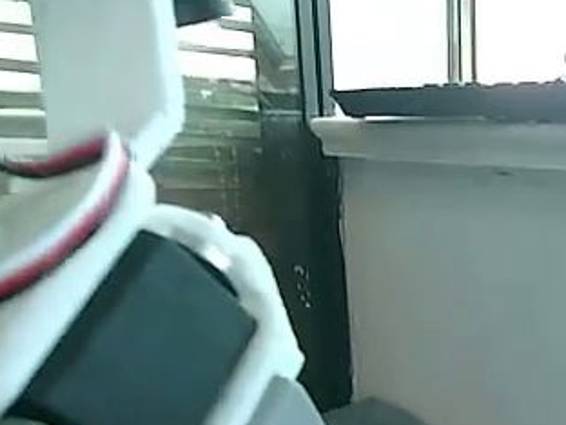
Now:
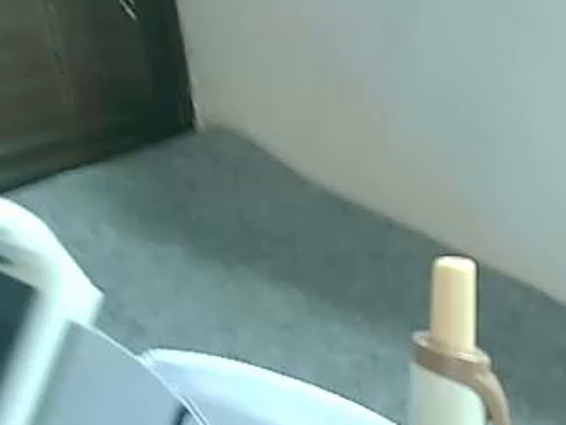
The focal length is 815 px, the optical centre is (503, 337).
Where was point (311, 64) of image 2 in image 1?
[463, 337]
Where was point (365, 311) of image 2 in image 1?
out of view
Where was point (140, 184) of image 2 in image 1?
out of view
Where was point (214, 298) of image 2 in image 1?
out of view
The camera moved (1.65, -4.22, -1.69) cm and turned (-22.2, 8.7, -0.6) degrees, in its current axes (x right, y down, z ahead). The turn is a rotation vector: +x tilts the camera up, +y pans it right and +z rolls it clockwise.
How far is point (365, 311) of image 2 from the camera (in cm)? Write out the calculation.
Same point in image 1: out of view, so can't triangulate
Depth by eye: about 55.0 cm
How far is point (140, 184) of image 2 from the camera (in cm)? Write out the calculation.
Same point in image 1: out of view, so can't triangulate
Depth by eye: about 65.4 cm
